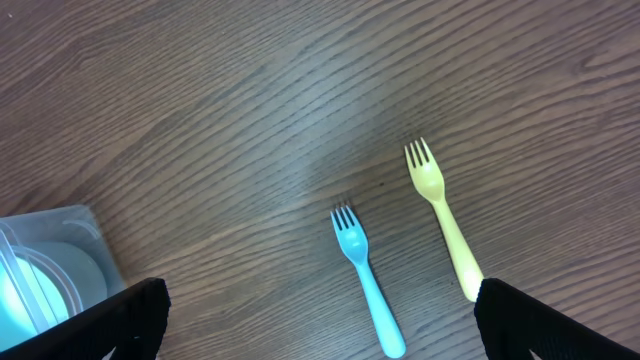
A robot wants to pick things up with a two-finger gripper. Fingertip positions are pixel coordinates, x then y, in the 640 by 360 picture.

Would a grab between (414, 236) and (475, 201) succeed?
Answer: Yes

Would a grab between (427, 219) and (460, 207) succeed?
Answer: Yes

